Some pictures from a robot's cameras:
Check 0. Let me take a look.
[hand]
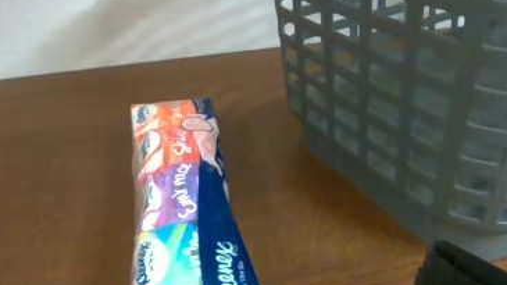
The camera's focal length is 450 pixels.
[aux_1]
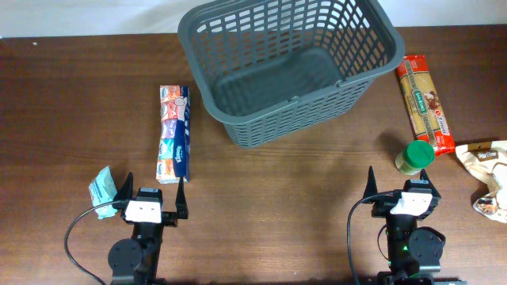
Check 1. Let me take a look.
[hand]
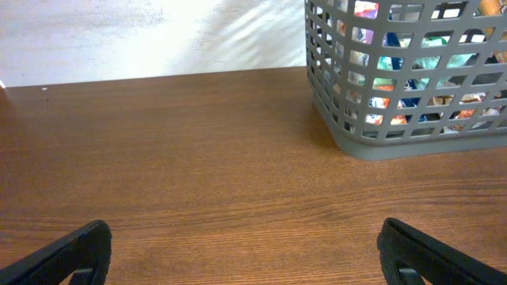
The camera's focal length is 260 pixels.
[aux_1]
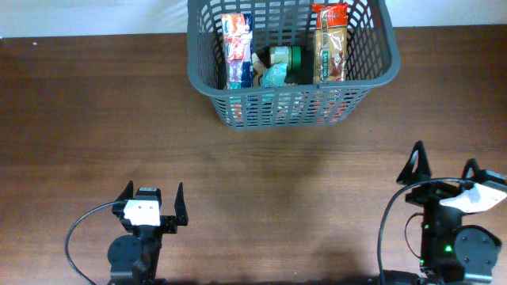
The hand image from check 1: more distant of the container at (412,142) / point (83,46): point (83,46)
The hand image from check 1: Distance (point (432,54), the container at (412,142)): 13.0 cm
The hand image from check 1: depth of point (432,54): 23.5 cm
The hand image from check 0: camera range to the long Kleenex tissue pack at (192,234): 26.2 cm
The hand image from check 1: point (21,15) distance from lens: 51.5 cm
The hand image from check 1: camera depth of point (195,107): 48.3 cm
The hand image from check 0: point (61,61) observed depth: 59.0 cm
